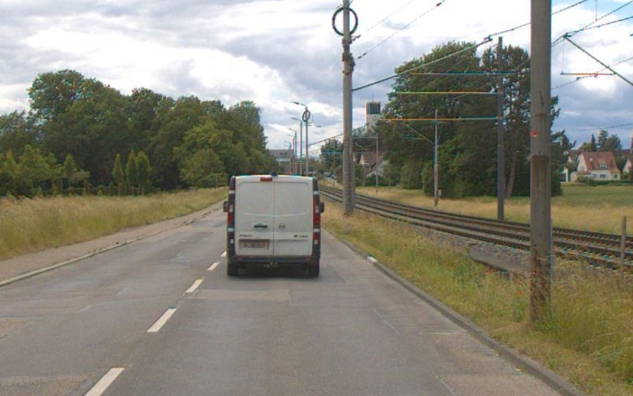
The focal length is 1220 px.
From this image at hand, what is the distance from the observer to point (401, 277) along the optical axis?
23374 mm

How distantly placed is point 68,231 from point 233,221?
19708mm

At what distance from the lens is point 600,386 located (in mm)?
9536

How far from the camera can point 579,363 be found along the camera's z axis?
1061 centimetres

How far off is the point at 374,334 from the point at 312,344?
1364 mm

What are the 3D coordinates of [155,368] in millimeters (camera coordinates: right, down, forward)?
(-1492, 1504, 11334)

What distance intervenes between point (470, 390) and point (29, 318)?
8.34 m

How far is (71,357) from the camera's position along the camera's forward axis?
12210 mm

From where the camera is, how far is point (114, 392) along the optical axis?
9.80 m

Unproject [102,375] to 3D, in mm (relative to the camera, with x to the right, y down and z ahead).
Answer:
(-1882, 1482, 10756)

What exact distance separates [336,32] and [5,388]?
3779 cm

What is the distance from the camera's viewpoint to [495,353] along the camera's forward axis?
1228 centimetres

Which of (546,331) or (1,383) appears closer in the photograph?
(1,383)

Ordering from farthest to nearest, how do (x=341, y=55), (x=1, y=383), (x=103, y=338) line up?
1. (x=341, y=55)
2. (x=103, y=338)
3. (x=1, y=383)

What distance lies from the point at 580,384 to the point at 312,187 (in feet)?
44.9

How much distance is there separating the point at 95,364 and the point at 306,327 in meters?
3.90

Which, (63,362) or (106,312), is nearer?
(63,362)

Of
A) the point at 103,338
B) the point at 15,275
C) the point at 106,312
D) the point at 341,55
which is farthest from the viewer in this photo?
the point at 341,55

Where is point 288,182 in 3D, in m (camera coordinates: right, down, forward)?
(-0.54, -0.28, 23.12)

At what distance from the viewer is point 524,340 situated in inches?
480

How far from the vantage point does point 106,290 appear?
2118 centimetres

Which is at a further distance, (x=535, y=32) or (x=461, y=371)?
(x=535, y=32)

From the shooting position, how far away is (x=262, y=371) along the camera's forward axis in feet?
36.1
